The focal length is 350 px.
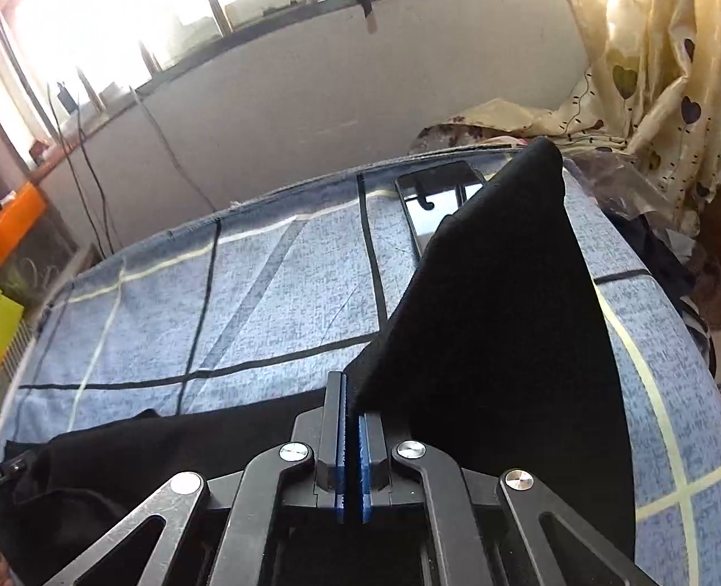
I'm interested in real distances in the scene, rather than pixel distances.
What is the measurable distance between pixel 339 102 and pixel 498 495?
0.534 meters

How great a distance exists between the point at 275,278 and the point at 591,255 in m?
0.261

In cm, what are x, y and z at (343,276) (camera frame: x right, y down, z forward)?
(-1.4, -1.3, 27.6)

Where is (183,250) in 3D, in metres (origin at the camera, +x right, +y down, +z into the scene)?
(-0.203, -0.049, 0.360)

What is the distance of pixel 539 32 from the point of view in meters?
0.374

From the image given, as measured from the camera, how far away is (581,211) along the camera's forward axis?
254mm

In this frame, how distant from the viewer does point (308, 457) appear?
3.01 inches

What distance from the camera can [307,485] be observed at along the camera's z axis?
0.072m

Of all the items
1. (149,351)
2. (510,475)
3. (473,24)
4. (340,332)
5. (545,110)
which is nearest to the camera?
(510,475)

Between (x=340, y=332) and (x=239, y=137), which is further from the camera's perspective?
(x=239, y=137)

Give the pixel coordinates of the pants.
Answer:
(504, 322)

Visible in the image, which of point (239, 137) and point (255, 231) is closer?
point (255, 231)

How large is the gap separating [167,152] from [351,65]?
1.128 feet

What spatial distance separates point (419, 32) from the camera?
1.297ft

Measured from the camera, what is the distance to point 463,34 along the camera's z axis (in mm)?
392

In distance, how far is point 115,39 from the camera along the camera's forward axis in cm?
35.5

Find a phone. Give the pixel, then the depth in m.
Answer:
(438, 199), 0.287 m

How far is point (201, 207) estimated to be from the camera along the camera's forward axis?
0.591m

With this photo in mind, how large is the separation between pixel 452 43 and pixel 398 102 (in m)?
0.131
